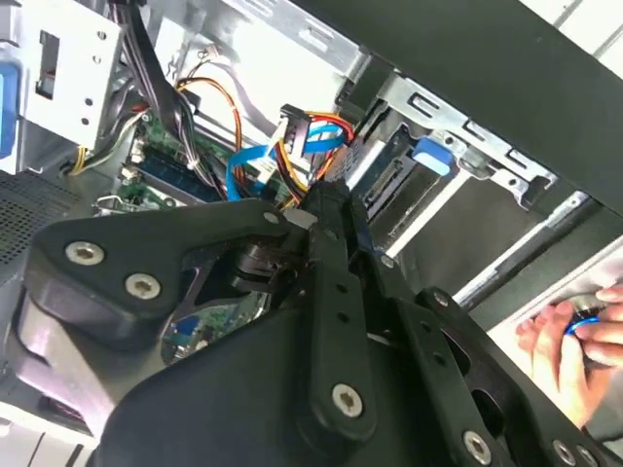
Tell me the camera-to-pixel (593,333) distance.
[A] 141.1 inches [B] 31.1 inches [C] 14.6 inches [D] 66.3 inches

[C] 14.6 inches

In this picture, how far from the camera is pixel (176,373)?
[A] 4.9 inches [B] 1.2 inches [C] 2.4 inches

[C] 2.4 inches

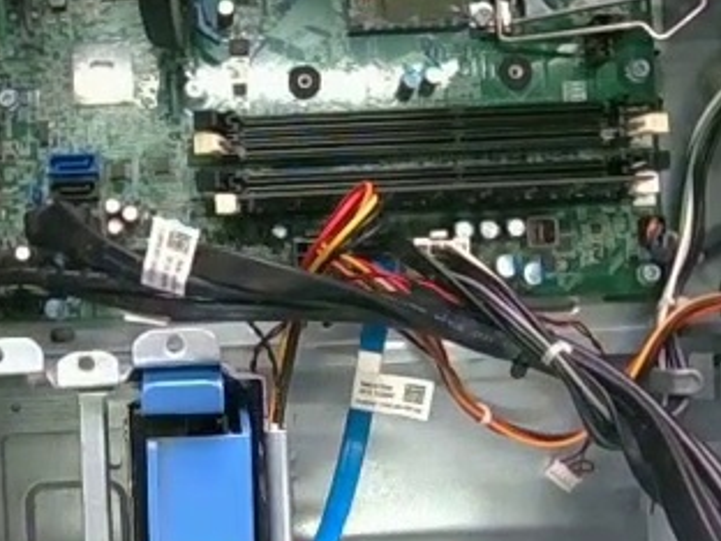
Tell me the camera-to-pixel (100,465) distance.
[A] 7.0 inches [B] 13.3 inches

[A] 7.0 inches

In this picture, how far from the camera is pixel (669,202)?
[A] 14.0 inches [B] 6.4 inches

[A] 14.0 inches

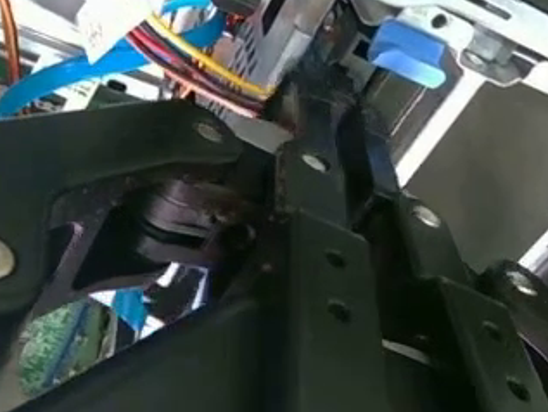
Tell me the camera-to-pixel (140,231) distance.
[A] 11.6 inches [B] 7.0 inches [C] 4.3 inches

[C] 4.3 inches

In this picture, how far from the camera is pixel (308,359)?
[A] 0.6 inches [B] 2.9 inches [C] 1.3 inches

[B] 2.9 inches

